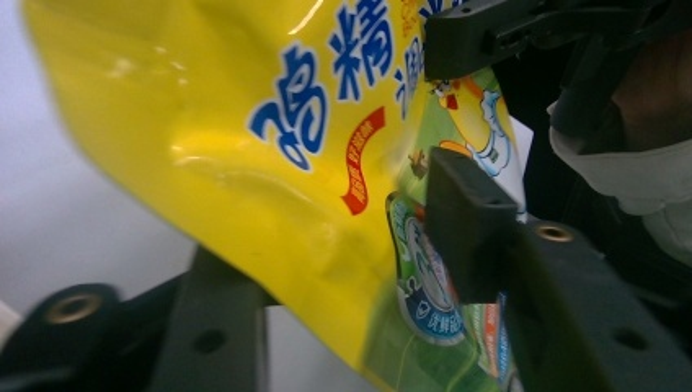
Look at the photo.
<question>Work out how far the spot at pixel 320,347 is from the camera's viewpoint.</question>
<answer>7.0 inches.</answer>
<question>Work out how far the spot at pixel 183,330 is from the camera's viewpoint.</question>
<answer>2.2 inches.</answer>
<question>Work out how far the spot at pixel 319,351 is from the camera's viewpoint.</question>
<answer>6.9 inches.</answer>
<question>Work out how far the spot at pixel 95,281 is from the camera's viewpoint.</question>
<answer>6.2 inches.</answer>
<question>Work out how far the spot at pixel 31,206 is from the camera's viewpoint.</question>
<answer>6.7 inches.</answer>
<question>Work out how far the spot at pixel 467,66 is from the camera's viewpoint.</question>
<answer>4.8 inches.</answer>
